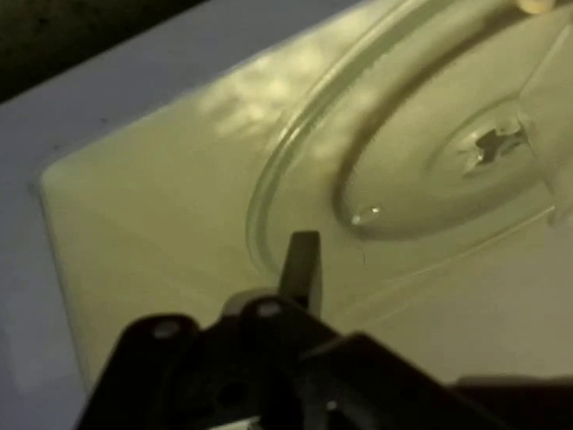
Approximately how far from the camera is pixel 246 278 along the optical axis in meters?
0.290

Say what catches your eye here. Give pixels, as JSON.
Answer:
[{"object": "glass turntable", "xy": [306, 147]}]

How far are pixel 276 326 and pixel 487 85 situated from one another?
164 mm

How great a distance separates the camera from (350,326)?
43.7 cm

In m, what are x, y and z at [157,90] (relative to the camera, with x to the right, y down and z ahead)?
(-0.037, -0.036, 0.174)

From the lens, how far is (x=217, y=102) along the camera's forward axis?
0.179m

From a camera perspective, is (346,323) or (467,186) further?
(346,323)

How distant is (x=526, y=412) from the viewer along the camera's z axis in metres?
0.083

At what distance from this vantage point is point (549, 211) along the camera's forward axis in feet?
1.304

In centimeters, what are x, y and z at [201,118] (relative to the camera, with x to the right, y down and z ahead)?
(-2.6, -3.0, 18.3)

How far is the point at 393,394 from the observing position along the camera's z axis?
0.083m

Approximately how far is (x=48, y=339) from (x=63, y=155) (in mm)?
52

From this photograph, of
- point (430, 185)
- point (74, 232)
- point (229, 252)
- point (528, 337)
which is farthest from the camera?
point (528, 337)

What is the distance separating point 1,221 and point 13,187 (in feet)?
0.034

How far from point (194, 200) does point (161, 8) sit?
0.226 feet

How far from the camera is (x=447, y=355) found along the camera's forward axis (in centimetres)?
41.3

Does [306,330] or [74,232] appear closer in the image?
[306,330]

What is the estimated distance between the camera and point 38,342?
156 mm
